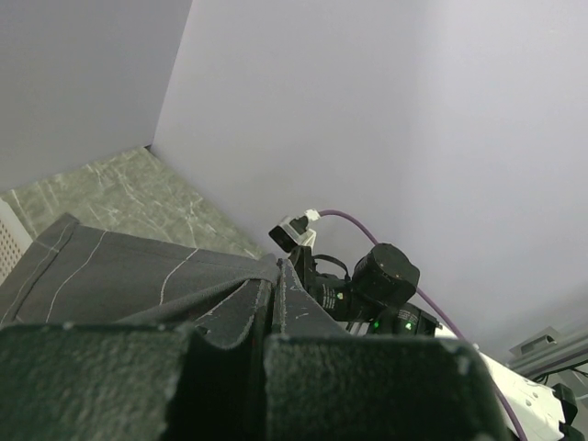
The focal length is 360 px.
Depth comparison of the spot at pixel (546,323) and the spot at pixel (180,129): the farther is the spot at pixel (180,129).
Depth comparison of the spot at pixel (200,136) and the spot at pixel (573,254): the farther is the spot at pixel (200,136).
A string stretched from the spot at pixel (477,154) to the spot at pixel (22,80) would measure 76.2 cm.
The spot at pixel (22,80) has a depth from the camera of 57.0 cm.
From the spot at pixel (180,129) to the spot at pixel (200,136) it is 6.7 cm.
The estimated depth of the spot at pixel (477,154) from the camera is 61.8 cm.
